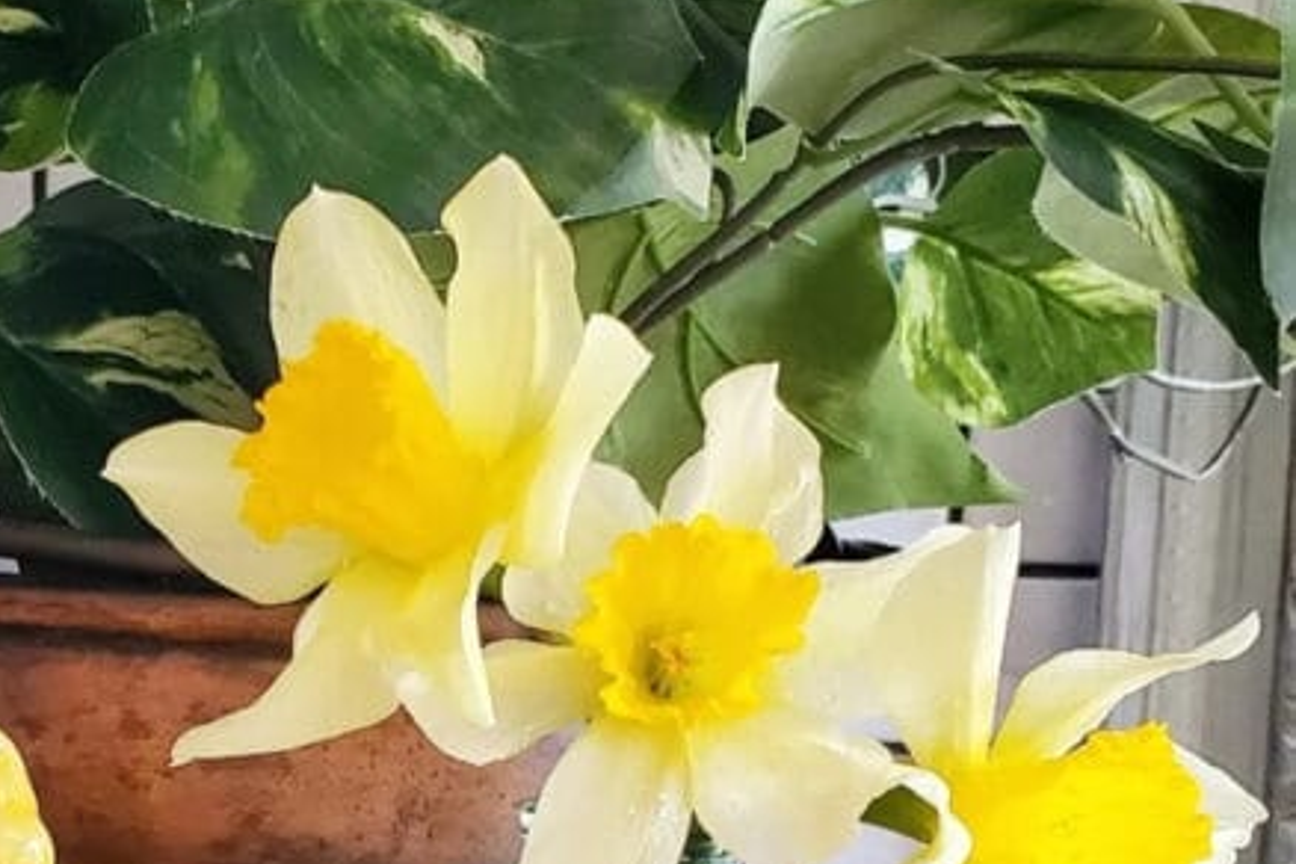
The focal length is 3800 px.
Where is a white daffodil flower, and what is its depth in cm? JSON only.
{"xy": [392, 454], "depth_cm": 50.9}
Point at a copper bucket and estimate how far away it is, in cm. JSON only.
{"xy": [149, 829], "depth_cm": 59.4}
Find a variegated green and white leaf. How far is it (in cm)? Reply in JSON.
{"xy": [415, 45], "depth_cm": 53.2}
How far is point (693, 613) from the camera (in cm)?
51.7
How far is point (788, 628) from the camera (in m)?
0.514
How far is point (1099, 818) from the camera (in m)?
0.526
